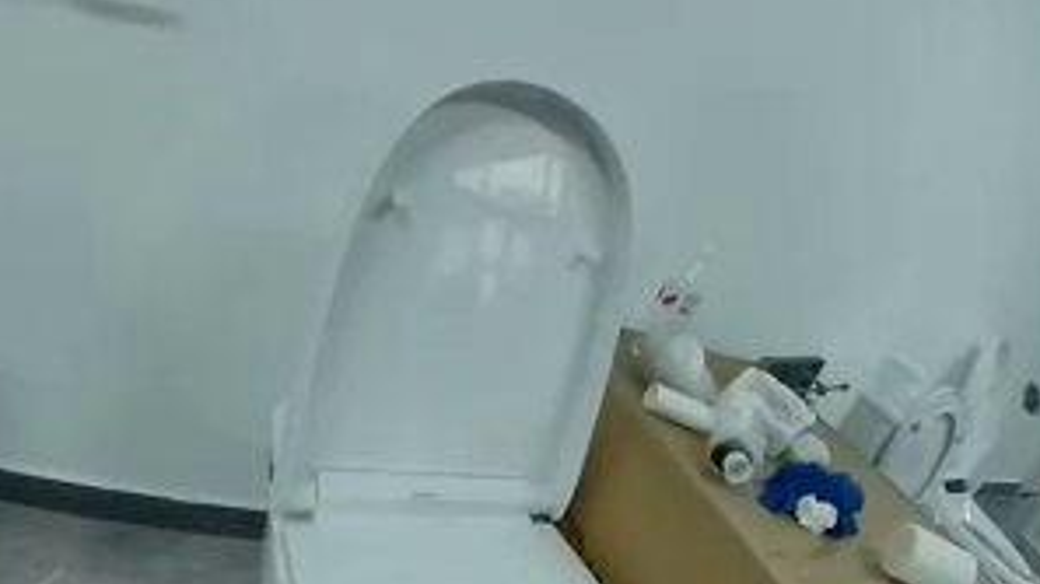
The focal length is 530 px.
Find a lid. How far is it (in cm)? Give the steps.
Position in the image: (453, 379)
Opposite edges: (418, 501), (528, 85)
Apparent size = √((528 - 418)² + (501 - 85)²) = 430 px
Actual size ≈ 51.0 cm
Depth = focal length × actual size / apparent size = 530 × 51.0 / 430 = 62.9 cm
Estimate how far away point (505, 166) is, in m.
0.571
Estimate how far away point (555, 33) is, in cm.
69.3
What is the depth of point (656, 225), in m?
0.868
